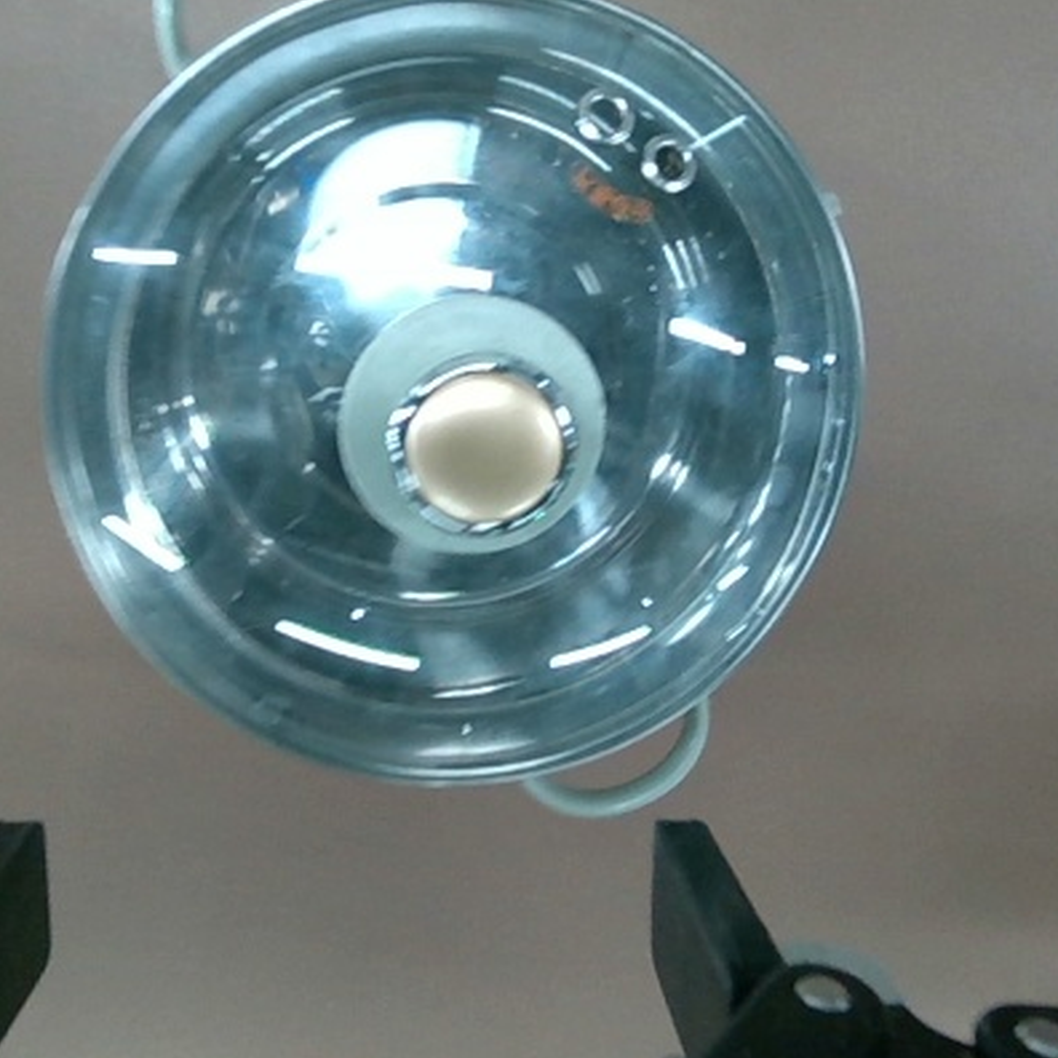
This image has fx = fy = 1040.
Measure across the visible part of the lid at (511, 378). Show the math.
Physical size ≈ 23.9 cm
Edges: (49, 378), (858, 378)
Size in the image = 858 − 49 = 809 px
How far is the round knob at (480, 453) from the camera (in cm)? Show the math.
Physical size ≈ 3.7 cm
Edges: (432, 503), (541, 393)
Size in the image = √((541 − 432)² + (503 − 393)²) = 155 px
Distance from the camera = focal length × physical size ÷ size in the image = 1040 × 3.7 ÷ 155 = 24.8 cm
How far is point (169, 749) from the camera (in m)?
0.465
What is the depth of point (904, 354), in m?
0.448
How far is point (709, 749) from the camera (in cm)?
48.3
